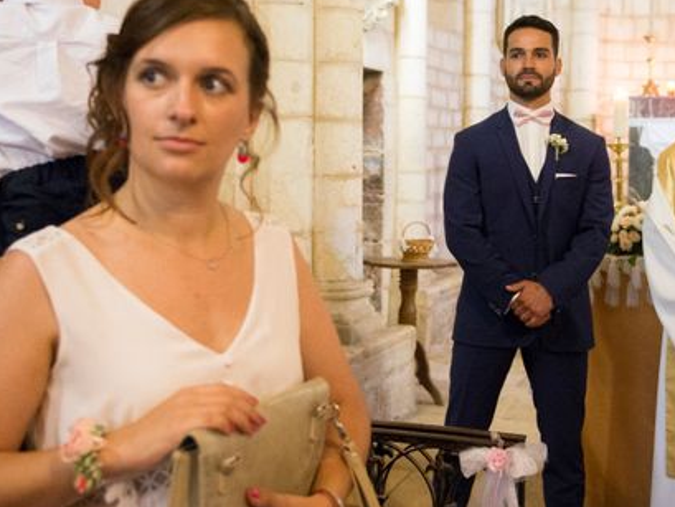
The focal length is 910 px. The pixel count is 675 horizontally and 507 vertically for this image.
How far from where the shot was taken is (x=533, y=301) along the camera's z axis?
3.22 metres

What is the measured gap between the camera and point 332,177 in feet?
16.7

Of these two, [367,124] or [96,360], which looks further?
[367,124]

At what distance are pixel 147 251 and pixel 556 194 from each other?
236 cm

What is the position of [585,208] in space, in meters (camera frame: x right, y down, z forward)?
(0.93, -0.17, 3.45)

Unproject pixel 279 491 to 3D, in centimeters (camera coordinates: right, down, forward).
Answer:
(-8, 34, 129)

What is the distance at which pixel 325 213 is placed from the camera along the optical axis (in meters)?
5.13

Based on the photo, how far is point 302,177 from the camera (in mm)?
4786

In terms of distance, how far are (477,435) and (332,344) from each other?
48.9 inches

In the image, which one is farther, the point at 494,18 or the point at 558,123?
the point at 494,18

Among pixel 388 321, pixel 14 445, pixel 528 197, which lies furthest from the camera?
pixel 388 321

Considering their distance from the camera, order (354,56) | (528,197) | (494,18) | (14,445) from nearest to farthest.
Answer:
1. (14,445)
2. (528,197)
3. (354,56)
4. (494,18)

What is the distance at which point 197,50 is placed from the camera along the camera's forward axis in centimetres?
129

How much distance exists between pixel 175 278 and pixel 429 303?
23.4 feet

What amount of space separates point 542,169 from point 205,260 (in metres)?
2.29

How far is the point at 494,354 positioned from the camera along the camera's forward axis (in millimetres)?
3371

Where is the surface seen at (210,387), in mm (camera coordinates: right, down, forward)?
(-164, 173, 1172)

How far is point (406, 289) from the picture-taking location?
6426 mm

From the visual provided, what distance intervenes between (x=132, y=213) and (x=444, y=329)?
766 centimetres

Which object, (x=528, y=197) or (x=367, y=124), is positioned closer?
(x=528, y=197)

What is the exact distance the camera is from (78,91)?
1399 mm

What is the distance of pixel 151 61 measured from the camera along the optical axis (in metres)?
1.28

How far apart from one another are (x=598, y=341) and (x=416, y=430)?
1770mm
